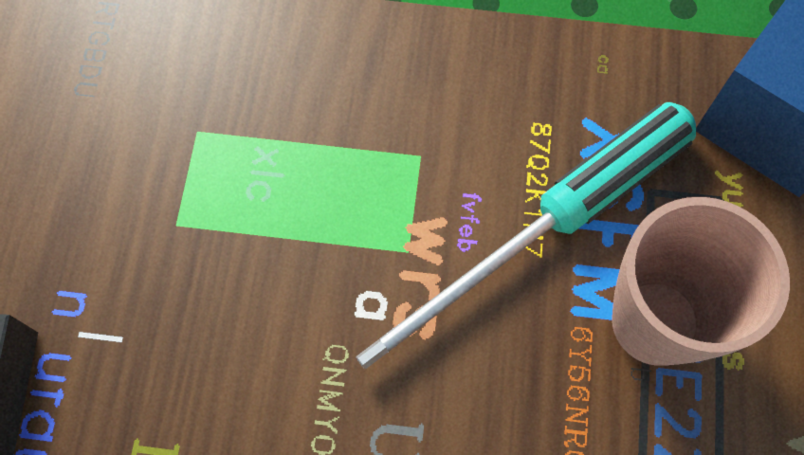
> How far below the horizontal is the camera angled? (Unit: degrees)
70
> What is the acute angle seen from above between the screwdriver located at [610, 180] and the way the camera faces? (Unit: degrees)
54
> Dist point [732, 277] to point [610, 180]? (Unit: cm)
5.4
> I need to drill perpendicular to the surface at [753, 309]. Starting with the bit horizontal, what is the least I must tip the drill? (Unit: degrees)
7
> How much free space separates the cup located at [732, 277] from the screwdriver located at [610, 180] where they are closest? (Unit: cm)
2.3
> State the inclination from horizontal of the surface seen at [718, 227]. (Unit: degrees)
84
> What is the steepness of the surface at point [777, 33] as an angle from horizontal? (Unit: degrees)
0
